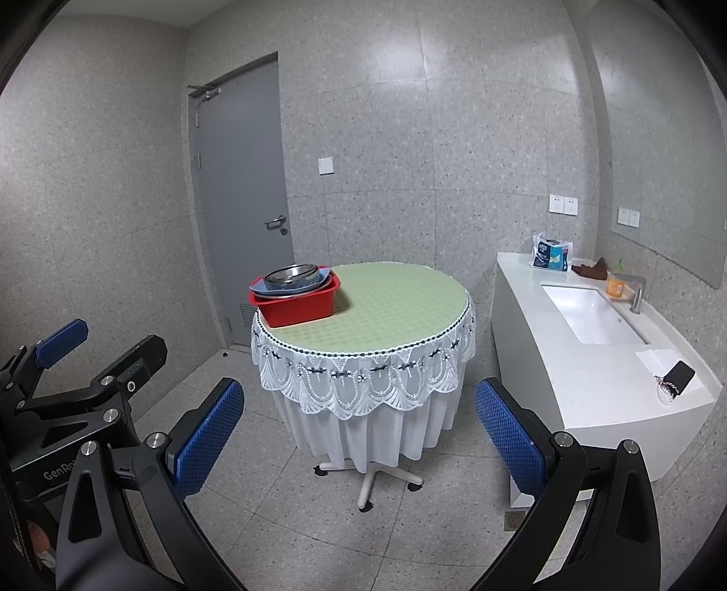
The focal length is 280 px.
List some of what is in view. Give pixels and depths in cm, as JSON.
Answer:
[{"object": "basin", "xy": [295, 302], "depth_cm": 63.9}, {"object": "sink counter", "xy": [590, 377], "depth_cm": 44.8}]

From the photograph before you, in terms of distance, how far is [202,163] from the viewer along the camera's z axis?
5.740ft

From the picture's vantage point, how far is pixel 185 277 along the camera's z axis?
75.55 inches

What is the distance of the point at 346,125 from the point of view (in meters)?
1.297

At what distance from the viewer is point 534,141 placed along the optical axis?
101.9 cm

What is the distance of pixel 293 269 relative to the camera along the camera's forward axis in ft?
2.348

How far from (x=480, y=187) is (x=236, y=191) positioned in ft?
5.116

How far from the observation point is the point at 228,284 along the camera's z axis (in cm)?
210.0

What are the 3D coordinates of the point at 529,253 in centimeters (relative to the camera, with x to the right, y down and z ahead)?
(90.0, -23.1, 124.8)

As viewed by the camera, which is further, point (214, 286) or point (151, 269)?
point (214, 286)

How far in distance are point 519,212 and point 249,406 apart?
6.291ft

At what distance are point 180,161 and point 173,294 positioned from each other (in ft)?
3.417

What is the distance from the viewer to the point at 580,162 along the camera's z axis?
0.958 metres

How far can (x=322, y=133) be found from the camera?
4.445 ft

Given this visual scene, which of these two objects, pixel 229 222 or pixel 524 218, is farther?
pixel 229 222

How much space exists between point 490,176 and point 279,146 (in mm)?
1222

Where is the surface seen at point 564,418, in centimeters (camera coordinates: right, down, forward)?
(38.7, 22.1, 37.9)
